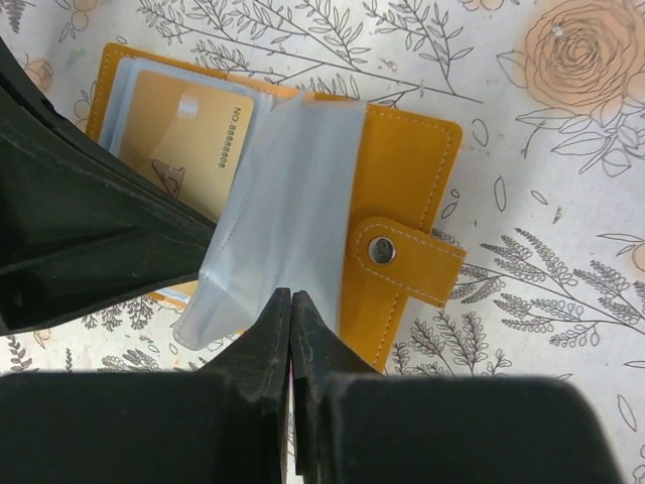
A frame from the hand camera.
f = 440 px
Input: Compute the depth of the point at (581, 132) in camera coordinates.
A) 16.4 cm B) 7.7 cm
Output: A) 16.4 cm
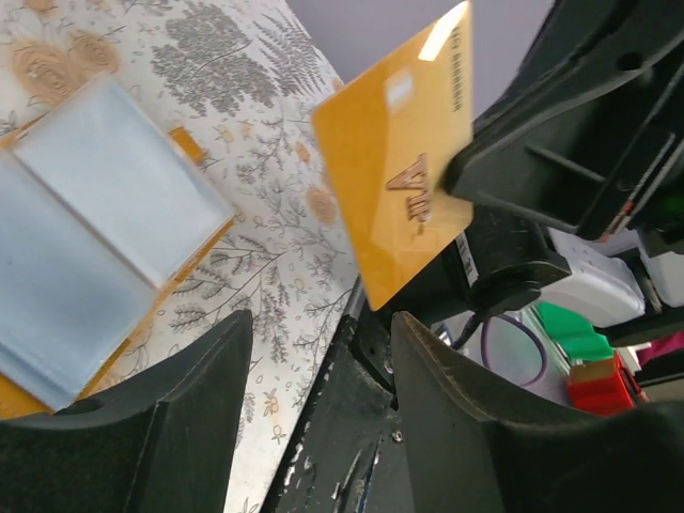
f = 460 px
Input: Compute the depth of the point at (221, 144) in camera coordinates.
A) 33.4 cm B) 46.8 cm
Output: A) 33.4 cm
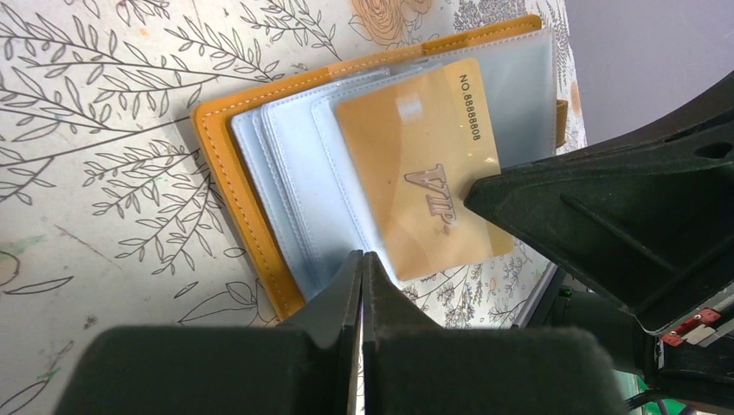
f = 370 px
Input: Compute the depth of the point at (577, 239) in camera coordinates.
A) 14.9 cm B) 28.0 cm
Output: A) 14.9 cm
